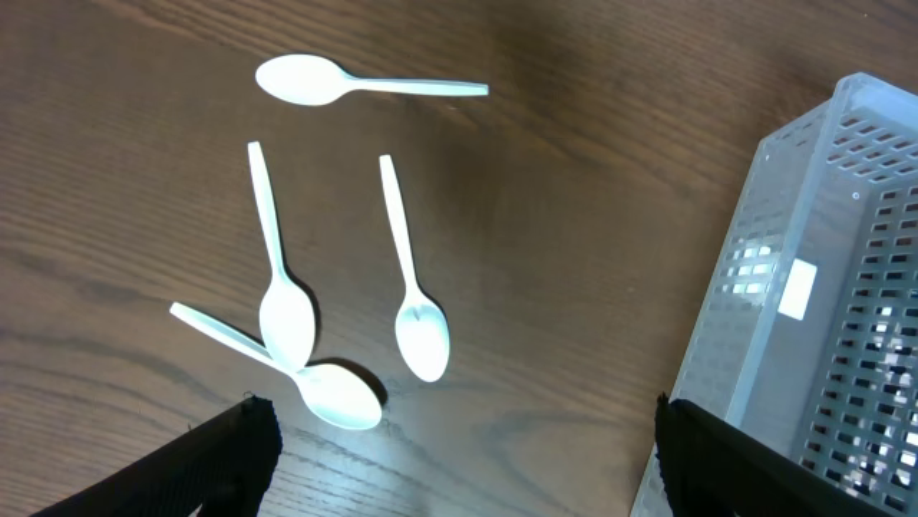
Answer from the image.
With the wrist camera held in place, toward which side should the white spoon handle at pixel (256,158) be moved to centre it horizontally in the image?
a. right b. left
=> a. right
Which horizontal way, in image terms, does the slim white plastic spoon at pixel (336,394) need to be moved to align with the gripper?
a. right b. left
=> a. right
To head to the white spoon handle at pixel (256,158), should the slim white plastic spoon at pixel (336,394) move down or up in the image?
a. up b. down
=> a. up
